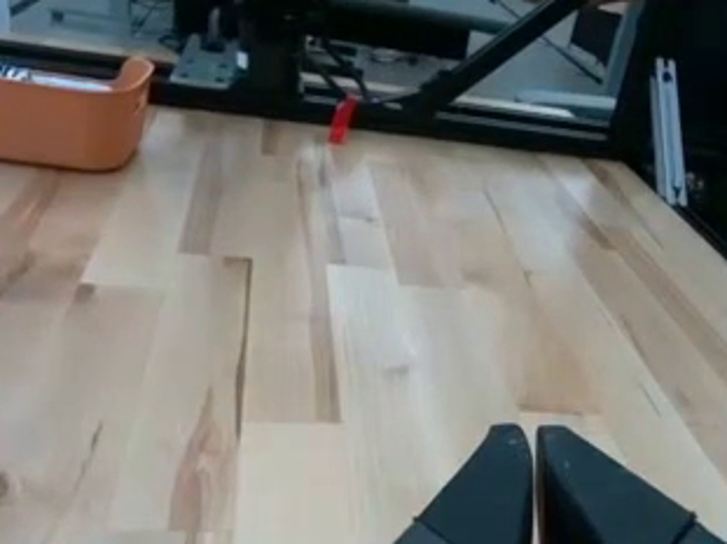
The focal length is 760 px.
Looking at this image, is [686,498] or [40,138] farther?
[40,138]

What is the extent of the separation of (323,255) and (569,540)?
414 mm

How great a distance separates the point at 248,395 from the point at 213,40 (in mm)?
558

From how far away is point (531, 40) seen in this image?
0.709 metres

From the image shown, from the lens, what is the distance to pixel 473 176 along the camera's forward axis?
0.661 metres

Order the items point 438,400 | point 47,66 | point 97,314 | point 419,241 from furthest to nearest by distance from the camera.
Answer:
point 47,66, point 419,241, point 97,314, point 438,400

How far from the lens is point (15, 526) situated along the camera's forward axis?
27.4cm

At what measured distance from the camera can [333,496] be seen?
0.991 ft

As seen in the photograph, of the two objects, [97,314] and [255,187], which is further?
[255,187]

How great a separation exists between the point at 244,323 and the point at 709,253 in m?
0.384

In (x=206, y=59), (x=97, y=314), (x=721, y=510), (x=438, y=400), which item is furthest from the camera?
(x=206, y=59)

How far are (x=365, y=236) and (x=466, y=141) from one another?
0.882ft

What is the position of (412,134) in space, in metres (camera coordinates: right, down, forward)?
(0.050, -0.132, 0.741)

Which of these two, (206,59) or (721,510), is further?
(206,59)

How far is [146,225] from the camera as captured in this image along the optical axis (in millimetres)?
492

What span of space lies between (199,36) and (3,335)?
1.742 feet

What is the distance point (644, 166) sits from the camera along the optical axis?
0.759 metres

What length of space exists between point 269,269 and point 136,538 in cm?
21.3

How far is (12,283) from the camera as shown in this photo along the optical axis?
0.414m

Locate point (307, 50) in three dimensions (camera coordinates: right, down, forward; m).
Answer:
(-0.048, -0.202, 0.721)

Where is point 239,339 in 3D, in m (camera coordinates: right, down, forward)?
(-0.061, 0.035, 0.393)

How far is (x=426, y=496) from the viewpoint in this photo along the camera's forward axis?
0.307 meters

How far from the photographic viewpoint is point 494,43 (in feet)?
2.334
